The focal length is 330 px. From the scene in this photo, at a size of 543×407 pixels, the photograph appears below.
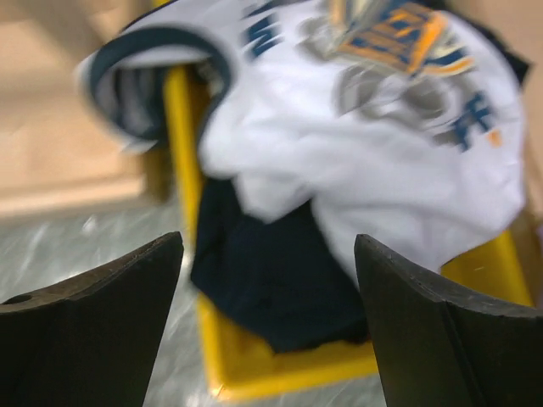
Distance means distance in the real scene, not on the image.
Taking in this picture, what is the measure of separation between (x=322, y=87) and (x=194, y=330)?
0.762 feet

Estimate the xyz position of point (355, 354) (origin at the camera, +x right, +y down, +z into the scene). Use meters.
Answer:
(0.058, 0.114, 0.248)

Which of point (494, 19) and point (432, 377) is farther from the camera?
point (494, 19)

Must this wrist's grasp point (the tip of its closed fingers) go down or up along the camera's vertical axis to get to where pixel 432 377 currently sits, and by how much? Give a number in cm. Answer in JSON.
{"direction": "down", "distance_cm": 2.1}

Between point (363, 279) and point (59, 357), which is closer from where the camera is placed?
point (59, 357)

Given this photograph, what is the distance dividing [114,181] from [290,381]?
20.7cm

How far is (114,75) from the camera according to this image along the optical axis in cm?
23.9

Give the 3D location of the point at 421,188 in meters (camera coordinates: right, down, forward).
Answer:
(0.087, -0.008, 0.202)

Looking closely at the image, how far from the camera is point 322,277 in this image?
0.22 m

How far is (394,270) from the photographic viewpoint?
0.10 metres

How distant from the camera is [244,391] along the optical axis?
0.23m

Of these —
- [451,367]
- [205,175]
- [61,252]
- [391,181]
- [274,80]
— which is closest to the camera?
[451,367]

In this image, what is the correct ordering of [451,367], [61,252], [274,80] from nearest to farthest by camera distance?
[451,367], [274,80], [61,252]

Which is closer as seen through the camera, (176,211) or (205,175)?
(205,175)

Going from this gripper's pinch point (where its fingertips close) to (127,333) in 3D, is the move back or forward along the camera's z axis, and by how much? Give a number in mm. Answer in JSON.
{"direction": "back", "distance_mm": 51}

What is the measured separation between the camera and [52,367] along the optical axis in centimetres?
6.6

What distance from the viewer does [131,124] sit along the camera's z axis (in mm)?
253

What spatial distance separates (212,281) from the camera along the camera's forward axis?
22.6 cm

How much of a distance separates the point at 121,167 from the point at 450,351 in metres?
0.32

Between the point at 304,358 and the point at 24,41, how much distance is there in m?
0.42

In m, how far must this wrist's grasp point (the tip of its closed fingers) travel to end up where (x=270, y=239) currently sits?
0.07

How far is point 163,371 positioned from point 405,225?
0.791ft

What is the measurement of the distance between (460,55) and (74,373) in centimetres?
27.0

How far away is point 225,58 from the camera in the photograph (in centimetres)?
25.8

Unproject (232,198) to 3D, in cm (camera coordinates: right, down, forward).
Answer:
(-3.5, -0.2, 25.7)

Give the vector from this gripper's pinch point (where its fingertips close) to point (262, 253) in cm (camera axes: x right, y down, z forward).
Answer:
(-0.4, 1.4, 6.3)

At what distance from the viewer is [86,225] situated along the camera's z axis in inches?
12.39
